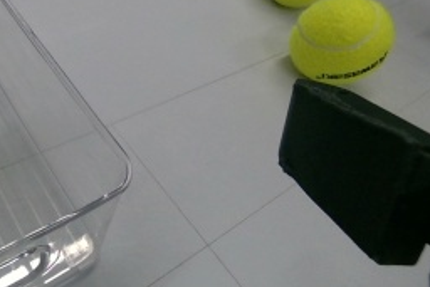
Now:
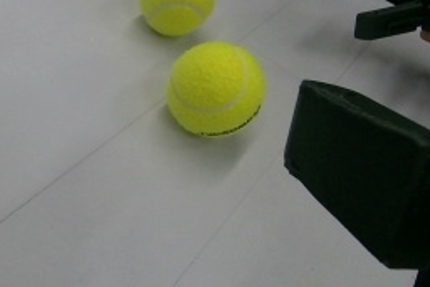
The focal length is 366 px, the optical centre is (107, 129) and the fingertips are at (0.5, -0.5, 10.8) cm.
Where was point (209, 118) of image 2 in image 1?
[335, 56]
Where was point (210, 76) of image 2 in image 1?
[342, 17]
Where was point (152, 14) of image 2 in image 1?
out of view
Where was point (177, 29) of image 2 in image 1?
out of view
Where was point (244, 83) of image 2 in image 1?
[375, 24]
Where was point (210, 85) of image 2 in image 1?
[340, 25]
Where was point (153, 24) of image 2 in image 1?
out of view
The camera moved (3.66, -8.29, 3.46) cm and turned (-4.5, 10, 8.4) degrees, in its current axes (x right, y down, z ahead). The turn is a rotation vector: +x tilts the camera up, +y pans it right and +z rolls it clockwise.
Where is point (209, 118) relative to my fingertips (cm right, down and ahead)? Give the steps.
Match in image 1: (335, 56)
Lens distortion: small
Without the rotation = (335, 56) rotated by (4.5, -10, -8.4) degrees = (244, 7)
Shift in y = 7 - 118 = -111 px
Pixels from centre = 7 - 129 = -122 px
Depth = (focal length * move down - pixels from centre * move ahead) / shift = (366 * (-8.29) - (-122) * 3.46) / (-111) = (-3034.14 - (-422.12)) / (-111) = -2612.02 / (-111) = 23.5 cm
Right of the camera = (x - centre x) * depth / focal length = (209 - 107) * 23.5 / 366 = 6.5 cm
Down from the camera = (y - centre y) * depth / focal length = (118 - 129) * 23.5 / 366 = -0.7 cm
From the fingertips = (right, down, depth) - fingertips = (6.5, -0.7, 23.5) - (0.5, -0.5, 10.8) = (6.0, -0.2, 12.7) cm
Between the fingers? no
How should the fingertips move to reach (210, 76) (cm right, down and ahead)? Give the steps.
Match in image 1: (342, 17)
Lens distortion: small
Without the rotation = (342, 17) rotated by (4.5, -10, -8.4) degrees = (247, -31)
Shift in y = -31 - 76 = -107 px
Pixels from centre = -31 - 129 = -160 px
Depth = (focal length * move down - pixels from centre * move ahead) / shift = (366 * (-8.29) - (-160) * 3.46) / (-107) = (-3034.14 - (-553.6)) / (-107) = -2480.54 / (-107) = 23.2 cm
Right of the camera = (x - centre x) * depth / focal length = (210 - 107) * 23.2 / 366 = 6.5 cm
Down from the camera = (y - centre y) * depth / focal length = (76 - 129) * 23.2 / 366 = -3.4 cm
From the fingertips = (right, down, depth) - fingertips = (6.5, -3.4, 23.2) - (0.5, -0.5, 10.8) = (6.0, -2.9, 12.4) cm
Between the fingers? no
